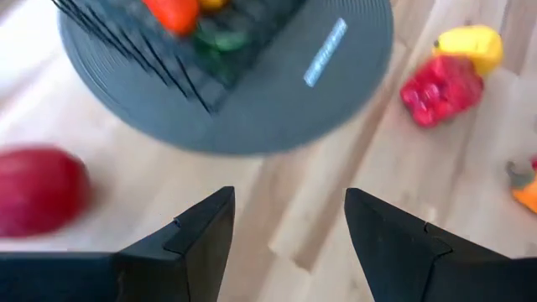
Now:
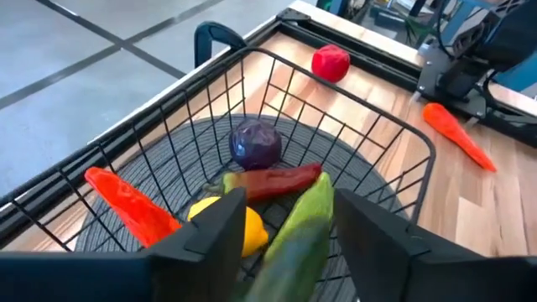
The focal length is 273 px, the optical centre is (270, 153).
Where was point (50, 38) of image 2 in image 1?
out of view
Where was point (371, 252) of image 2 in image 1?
on the gripper
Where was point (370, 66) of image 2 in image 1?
out of view
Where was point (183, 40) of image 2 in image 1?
out of view
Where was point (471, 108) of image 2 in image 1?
out of view
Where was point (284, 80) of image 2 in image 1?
out of view
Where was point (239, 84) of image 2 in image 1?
out of view
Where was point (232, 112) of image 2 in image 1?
out of view
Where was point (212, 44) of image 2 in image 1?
out of view
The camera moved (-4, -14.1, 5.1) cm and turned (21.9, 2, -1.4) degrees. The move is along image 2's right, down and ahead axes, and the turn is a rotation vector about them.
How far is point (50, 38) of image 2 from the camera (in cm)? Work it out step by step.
Same point in image 1: out of view, so can't triangulate
Depth by eye ~ 183.6 cm
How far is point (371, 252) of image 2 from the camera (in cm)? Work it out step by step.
Same point in image 1: it moves with the camera, so can't triangulate
Depth by eye ~ 7.7 cm
